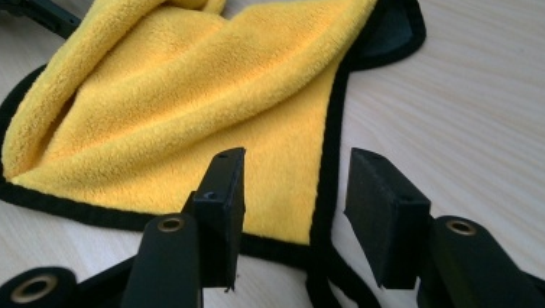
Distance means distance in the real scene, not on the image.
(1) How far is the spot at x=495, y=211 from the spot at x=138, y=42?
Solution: Approximately 223 mm.
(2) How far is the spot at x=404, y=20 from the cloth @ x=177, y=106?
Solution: Approximately 173 mm.
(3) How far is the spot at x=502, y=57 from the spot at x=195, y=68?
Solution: Approximately 200 mm.
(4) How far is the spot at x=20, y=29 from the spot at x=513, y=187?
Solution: Approximately 388 mm.
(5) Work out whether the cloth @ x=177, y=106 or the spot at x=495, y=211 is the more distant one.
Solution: The cloth @ x=177, y=106, I'd say.
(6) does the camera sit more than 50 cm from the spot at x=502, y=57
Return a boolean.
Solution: False
